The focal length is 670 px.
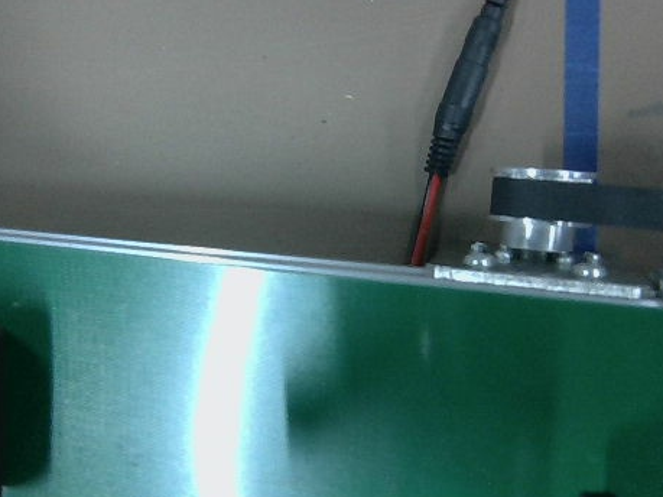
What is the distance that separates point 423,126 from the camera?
221 millimetres

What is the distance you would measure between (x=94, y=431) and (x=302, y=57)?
13.7 centimetres

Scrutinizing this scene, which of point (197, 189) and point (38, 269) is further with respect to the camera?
point (197, 189)

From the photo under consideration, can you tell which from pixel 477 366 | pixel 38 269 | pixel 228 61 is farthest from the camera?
pixel 228 61

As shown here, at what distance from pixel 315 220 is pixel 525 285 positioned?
0.096 m

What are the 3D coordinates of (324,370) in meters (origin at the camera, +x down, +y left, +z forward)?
(0.030, 0.002, 0.165)

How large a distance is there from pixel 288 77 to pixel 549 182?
0.103 meters

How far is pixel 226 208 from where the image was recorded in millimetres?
242

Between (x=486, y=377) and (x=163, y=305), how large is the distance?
8.4 cm

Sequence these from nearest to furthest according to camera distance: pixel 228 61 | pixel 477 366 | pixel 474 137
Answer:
pixel 477 366
pixel 474 137
pixel 228 61

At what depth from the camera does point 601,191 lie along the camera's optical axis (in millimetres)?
165

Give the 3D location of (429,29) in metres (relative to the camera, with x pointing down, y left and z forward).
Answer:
(-0.071, -0.032, 0.218)

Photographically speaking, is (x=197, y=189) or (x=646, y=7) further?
(x=197, y=189)

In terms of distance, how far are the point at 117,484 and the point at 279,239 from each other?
9.7 centimetres

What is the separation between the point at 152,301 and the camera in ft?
0.579

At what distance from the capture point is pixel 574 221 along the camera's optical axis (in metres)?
0.169

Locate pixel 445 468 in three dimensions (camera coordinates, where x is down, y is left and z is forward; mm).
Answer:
(52, -27, 158)

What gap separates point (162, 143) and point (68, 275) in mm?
80

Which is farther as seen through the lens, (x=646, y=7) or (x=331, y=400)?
(x=646, y=7)

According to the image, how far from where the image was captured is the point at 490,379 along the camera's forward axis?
15.5 cm

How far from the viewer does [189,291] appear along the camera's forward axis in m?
0.173

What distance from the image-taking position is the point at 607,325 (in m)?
0.147

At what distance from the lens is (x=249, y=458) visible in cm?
17.2
